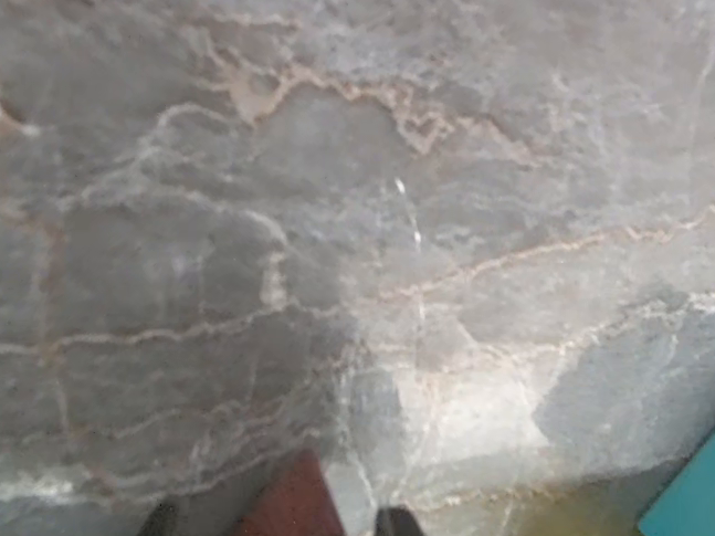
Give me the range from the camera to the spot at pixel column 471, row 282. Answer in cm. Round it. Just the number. 11
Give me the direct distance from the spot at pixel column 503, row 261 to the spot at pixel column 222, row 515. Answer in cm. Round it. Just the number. 5
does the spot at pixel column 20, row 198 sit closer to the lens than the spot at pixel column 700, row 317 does Yes
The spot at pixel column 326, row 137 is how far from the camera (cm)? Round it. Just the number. 8
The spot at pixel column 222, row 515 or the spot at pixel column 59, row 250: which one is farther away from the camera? spot at pixel column 222, row 515
